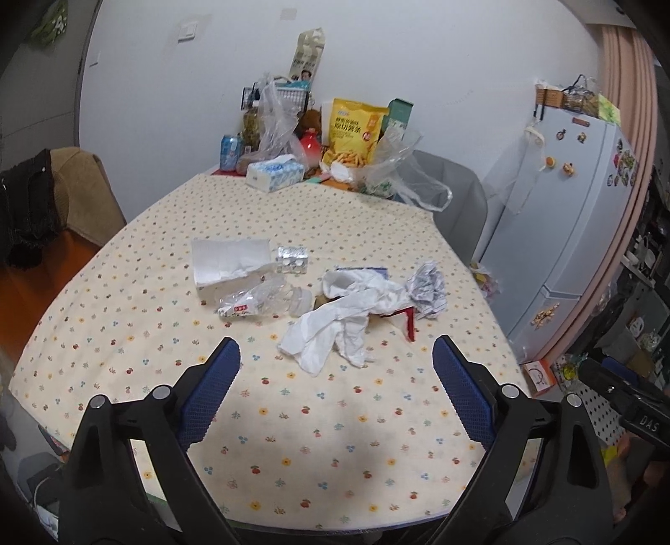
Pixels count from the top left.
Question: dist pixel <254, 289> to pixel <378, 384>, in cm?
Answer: 15.9 centimetres

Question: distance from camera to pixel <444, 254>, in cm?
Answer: 52.2 centimetres

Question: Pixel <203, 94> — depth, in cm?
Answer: 85.4 centimetres

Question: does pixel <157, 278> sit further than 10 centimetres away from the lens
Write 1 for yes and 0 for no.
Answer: 1

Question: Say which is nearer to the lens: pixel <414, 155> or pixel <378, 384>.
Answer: pixel <378, 384>

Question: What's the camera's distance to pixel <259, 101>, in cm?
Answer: 68.0 centimetres

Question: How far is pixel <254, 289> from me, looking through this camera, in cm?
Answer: 25.6 centimetres

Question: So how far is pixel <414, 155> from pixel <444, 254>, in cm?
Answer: 70.2 centimetres

